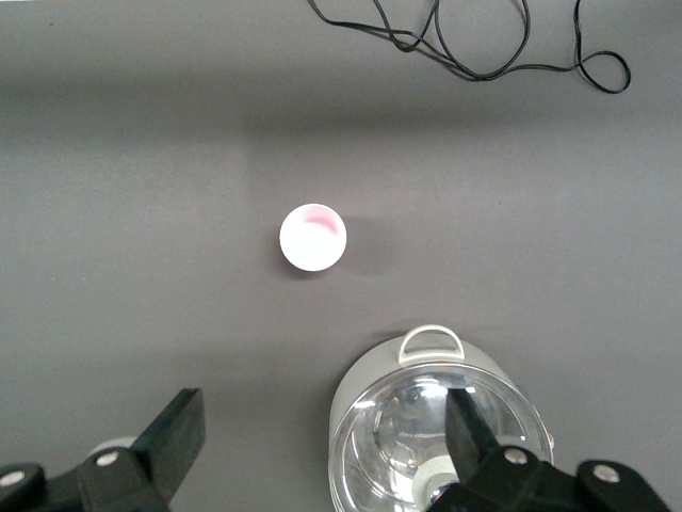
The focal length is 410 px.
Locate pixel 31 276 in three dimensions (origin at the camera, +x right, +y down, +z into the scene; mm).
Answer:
(-430, 26, 562)

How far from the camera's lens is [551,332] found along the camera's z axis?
22.02 inches

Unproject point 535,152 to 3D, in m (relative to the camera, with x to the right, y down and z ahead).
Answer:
(0.255, -0.141, 0.546)

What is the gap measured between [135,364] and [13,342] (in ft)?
0.569

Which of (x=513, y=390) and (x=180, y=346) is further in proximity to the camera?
(x=180, y=346)

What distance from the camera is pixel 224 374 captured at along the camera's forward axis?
0.567 m

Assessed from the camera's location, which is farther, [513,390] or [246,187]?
[246,187]

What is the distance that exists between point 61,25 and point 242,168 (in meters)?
0.307

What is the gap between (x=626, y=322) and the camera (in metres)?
0.558

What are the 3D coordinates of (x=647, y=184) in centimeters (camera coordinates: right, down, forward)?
(40.6, -9.8, 54.7)

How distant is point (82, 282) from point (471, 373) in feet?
1.700

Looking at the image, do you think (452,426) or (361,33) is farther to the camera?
(361,33)

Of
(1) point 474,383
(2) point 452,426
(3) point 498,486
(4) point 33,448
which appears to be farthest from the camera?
(4) point 33,448

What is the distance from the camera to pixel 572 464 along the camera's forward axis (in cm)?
57.0

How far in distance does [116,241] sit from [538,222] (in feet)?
1.874

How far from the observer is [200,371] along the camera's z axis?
567mm

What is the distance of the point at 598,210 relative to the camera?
0.549m

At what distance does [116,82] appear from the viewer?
1.795 ft

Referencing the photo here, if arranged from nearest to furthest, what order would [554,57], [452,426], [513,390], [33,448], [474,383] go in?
[452,426]
[513,390]
[474,383]
[554,57]
[33,448]

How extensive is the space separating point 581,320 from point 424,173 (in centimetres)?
29.3

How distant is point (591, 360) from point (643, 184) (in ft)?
0.810

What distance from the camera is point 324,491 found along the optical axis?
0.575m

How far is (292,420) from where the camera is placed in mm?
570
